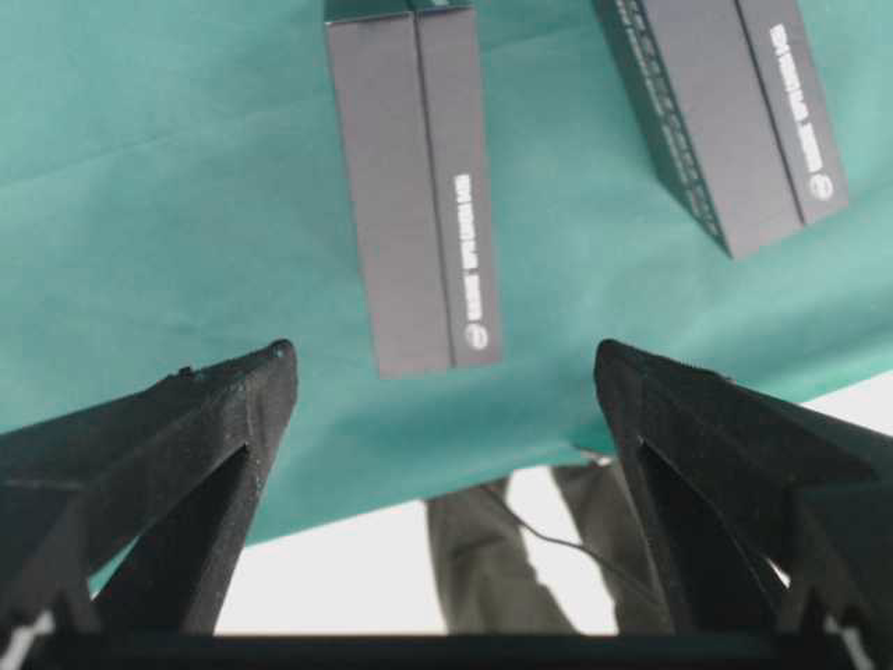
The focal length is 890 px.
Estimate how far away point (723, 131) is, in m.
0.352
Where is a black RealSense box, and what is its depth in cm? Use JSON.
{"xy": [720, 80], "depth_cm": 34.4}
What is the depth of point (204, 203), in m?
0.413
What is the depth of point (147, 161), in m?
0.400
